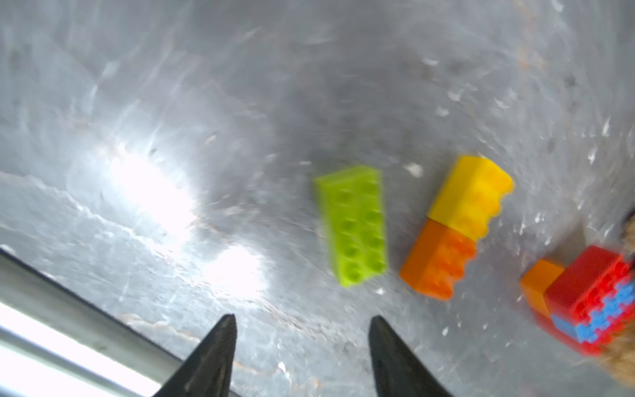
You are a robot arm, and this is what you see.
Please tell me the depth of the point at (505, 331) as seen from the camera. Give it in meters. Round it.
It's 0.24 m away.
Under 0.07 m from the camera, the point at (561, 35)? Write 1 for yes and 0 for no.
0
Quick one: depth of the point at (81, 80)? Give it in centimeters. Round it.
Somewhere near 9 cm.
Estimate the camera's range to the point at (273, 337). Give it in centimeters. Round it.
Roughly 16 cm from the viewpoint.
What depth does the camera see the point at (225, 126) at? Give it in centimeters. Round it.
11 cm, roughly.
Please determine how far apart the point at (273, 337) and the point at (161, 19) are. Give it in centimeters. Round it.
That's roughly 18 cm.
